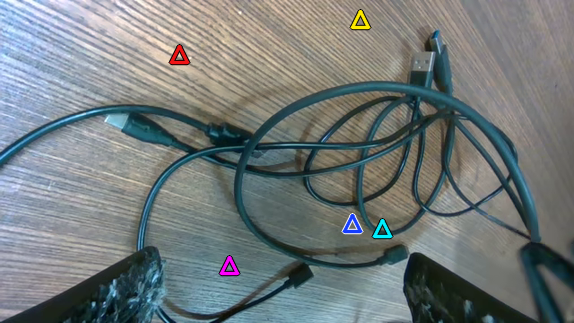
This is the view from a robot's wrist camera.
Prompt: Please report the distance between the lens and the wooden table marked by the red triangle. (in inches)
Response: 5.2 inches

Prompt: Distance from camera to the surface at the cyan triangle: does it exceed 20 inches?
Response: no

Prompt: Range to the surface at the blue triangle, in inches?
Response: 8.7 inches

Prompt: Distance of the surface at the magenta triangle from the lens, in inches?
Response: 7.0 inches

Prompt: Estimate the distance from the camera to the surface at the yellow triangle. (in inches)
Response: 6.9 inches

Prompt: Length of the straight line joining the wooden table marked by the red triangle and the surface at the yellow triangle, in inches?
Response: 4.3 inches

